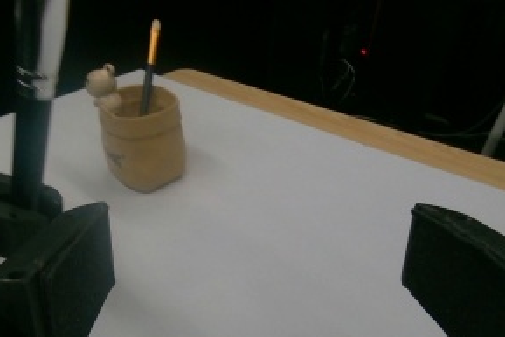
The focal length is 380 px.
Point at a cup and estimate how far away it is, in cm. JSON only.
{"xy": [142, 137], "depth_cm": 31.6}
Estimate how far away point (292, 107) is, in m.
0.537
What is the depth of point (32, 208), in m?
0.157
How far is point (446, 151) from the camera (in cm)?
43.4
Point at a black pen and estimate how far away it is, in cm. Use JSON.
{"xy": [44, 21], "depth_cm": 11.3}
